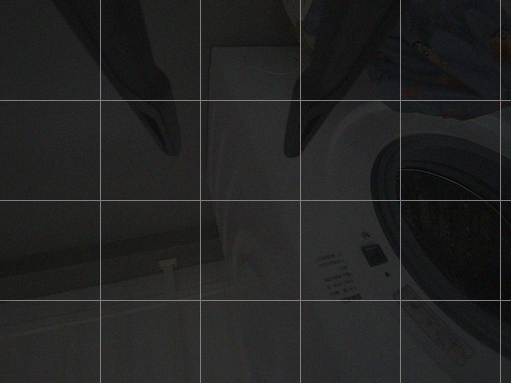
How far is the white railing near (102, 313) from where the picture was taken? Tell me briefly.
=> The depth is 89.0 cm.
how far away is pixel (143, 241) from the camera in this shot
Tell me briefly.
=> About 99.3 cm.
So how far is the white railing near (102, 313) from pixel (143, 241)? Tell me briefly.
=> I'd say 28.2 cm.
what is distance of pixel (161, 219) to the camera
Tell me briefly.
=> Pixel (161, 219) sits about 95.7 cm away.
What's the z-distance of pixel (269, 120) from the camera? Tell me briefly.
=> 36.9 cm from the camera.
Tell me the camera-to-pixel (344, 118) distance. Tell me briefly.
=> I'd say 39.8 cm.
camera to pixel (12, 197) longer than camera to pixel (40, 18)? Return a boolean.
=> True
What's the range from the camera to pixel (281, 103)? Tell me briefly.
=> 39.6 cm, roughly.
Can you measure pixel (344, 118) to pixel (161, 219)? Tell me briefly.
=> Straight line: 76.8 cm.
